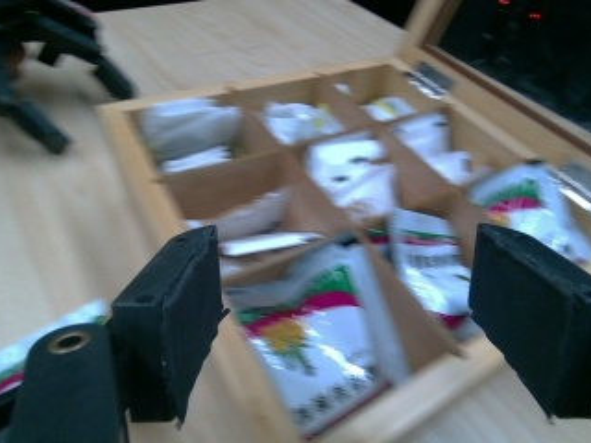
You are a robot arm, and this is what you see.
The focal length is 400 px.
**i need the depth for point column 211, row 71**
roughly 0.433 metres

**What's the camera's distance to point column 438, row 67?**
roughly 0.300 metres

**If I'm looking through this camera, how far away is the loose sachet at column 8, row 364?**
roughly 0.204 metres

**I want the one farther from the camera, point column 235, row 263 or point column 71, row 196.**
point column 71, row 196

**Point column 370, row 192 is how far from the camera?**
roughly 0.234 metres

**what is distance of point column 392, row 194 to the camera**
roughly 0.247 metres

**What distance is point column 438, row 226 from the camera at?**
roughly 0.214 metres

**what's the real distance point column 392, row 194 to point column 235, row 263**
roughly 0.106 metres

